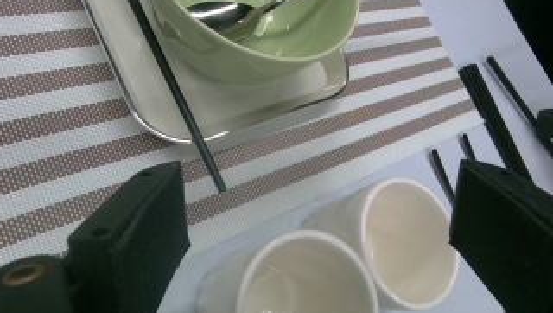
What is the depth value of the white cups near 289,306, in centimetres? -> approximately 20.2cm
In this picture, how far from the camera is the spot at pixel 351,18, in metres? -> approximately 0.209m
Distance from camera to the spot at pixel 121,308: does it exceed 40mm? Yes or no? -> yes
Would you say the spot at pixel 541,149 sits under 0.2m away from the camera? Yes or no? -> no
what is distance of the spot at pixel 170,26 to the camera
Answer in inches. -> approximately 7.1in
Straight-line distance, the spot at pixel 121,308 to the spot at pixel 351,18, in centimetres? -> approximately 19.0cm
